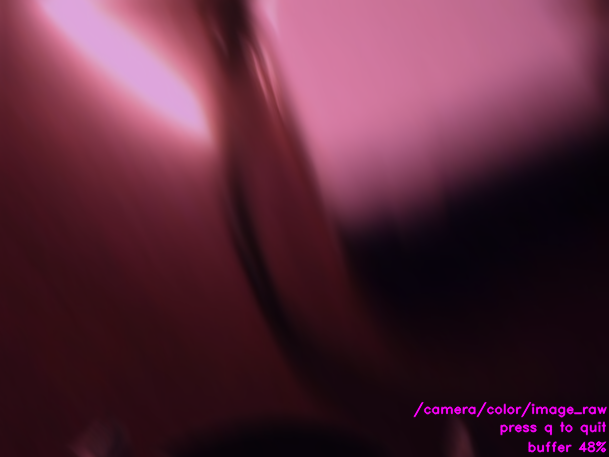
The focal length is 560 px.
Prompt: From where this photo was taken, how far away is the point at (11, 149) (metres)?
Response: approximately 0.186 meters

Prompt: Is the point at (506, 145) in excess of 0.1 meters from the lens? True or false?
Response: true

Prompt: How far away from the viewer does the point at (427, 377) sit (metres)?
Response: approximately 0.148 meters

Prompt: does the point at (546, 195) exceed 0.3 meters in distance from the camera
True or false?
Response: false

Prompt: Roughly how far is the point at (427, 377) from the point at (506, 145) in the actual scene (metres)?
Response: approximately 0.065 meters

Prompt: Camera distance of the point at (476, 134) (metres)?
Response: approximately 0.141 meters

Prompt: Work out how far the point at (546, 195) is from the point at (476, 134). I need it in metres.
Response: approximately 0.036 meters

